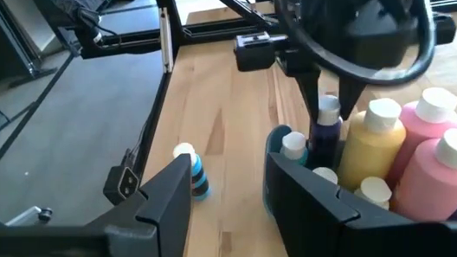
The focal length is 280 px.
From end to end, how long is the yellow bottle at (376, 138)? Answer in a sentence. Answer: Based on the photo, the length of the yellow bottle at (376, 138) is estimated at 8.4 centimeters.
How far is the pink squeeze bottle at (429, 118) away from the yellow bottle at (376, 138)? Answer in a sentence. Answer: A straight line from the pink squeeze bottle at (429, 118) to the yellow bottle at (376, 138) would be 5.0 centimeters long.
